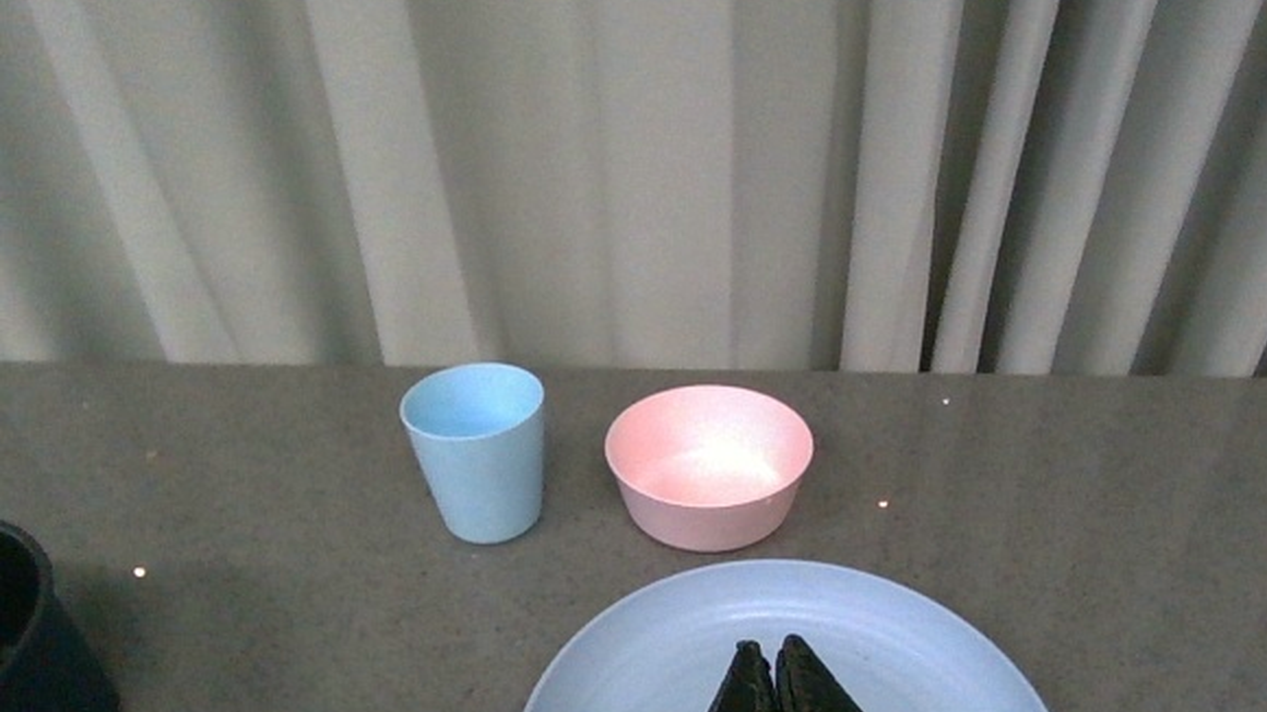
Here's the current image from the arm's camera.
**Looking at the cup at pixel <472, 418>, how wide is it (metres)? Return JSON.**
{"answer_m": 0.066}

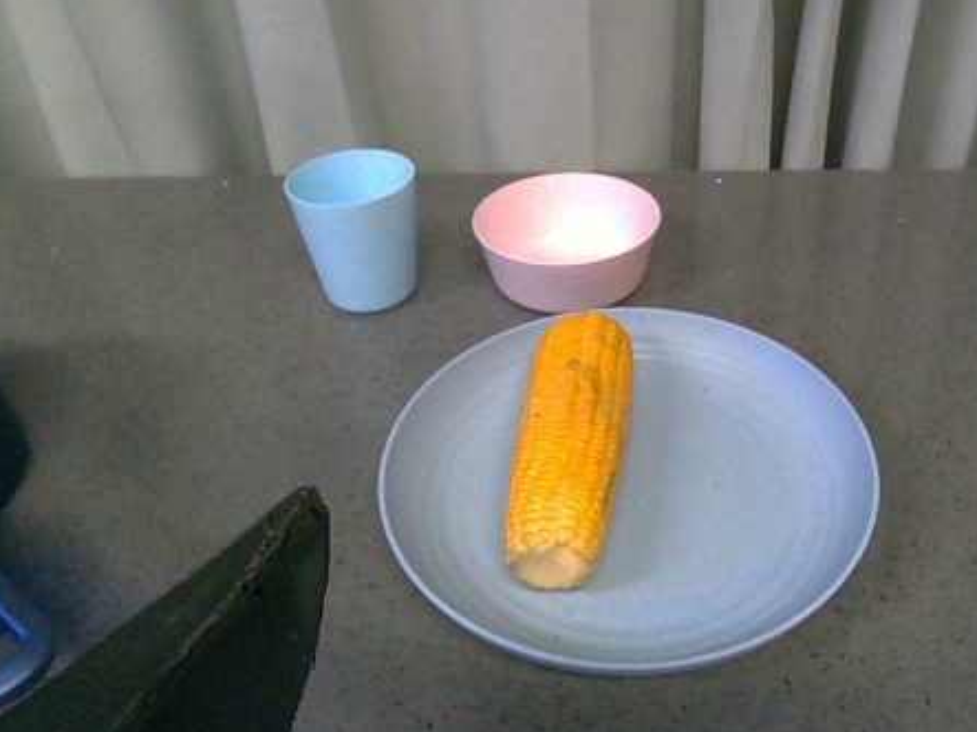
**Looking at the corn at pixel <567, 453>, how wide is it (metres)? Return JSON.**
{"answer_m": 0.047}

